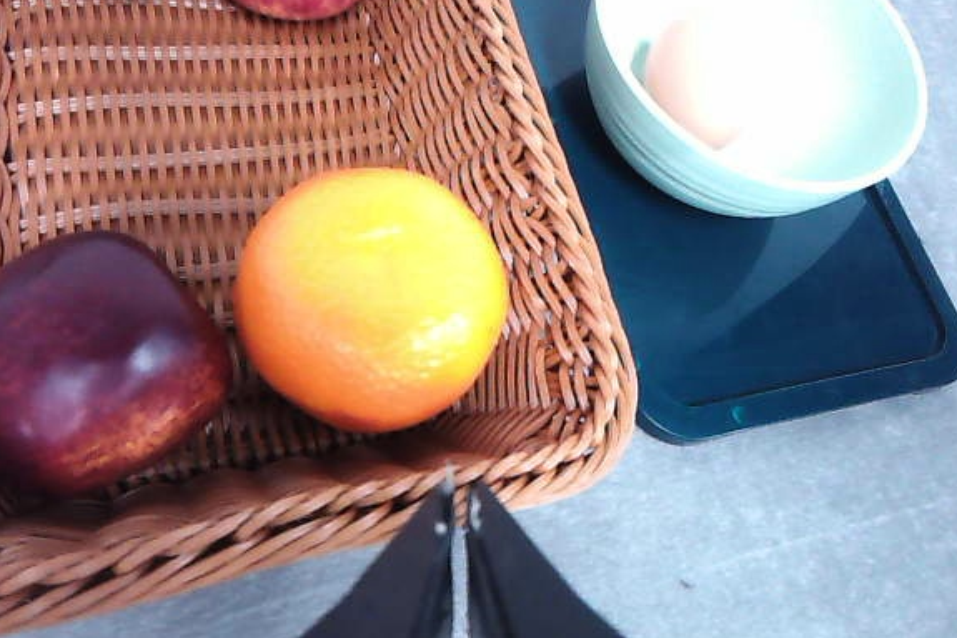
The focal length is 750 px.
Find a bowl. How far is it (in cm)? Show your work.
Location: (847, 127)
Edges: (586, 71), (922, 71)
Span in pixels = 922 − 586 = 336 px
Physical span ≈ 13.8 cm
Depth = focal length × physical span / span in pixels = 750 × 13.8 / 336 = 30.8 cm
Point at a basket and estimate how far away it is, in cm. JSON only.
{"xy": [155, 114], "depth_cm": 26.8}
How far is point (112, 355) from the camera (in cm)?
17.4
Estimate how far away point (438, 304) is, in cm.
19.8
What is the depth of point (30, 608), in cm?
15.3
